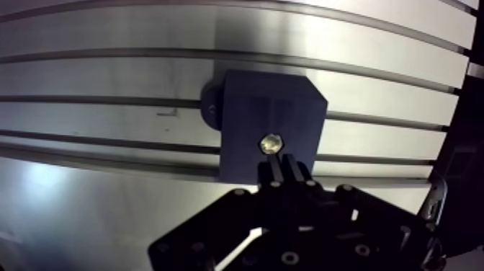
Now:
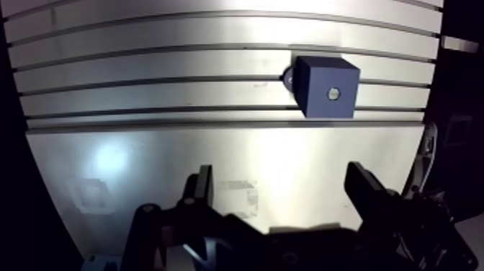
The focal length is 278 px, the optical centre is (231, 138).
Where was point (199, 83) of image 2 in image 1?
[86, 105]
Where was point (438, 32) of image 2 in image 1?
[469, 48]
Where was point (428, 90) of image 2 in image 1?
[443, 134]
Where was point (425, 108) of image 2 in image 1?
[435, 160]
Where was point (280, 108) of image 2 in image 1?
[201, 150]
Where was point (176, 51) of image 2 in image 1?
[57, 59]
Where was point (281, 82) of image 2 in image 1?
[199, 111]
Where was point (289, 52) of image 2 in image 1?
[212, 62]
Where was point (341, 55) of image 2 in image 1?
[305, 73]
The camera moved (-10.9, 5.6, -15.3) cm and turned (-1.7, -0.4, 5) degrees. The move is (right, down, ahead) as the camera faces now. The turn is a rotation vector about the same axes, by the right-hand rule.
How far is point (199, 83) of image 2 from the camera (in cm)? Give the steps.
Same point in image 1: (86, 105)
Lens distortion: too large to triangulate
Depth by eye ≈ 42.1 cm
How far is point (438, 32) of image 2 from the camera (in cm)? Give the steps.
Same point in image 1: (469, 48)
Lens distortion: too large to triangulate
Depth by eye ≈ 36.8 cm
